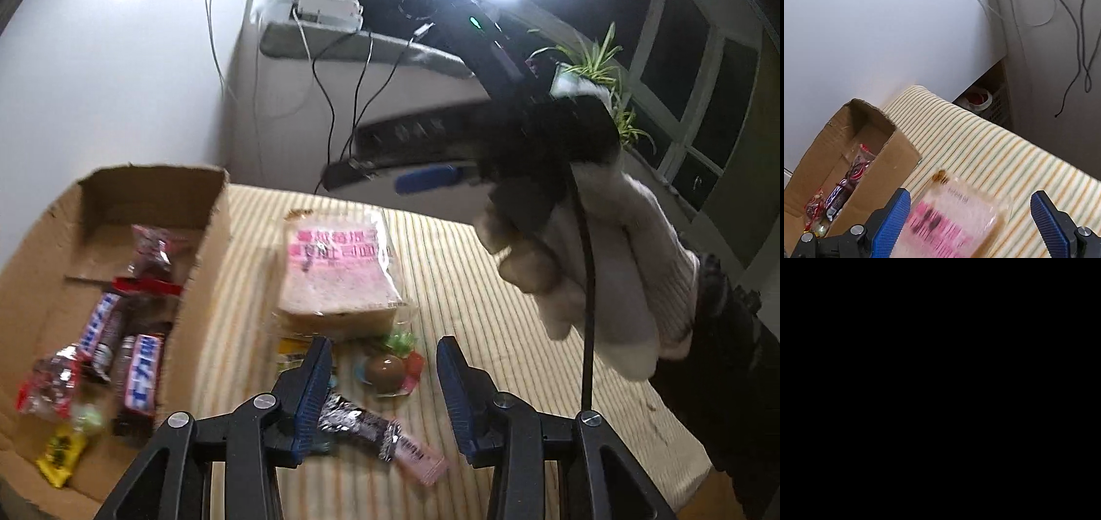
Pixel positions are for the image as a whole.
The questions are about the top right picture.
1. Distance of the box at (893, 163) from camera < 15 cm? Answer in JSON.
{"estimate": false}
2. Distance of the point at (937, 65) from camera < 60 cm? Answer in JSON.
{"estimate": true}
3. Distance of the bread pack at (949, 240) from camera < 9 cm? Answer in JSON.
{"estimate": false}
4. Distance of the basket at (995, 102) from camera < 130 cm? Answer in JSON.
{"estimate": true}
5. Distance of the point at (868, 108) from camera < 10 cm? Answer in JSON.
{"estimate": false}
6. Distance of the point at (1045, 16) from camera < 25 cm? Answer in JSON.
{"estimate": false}
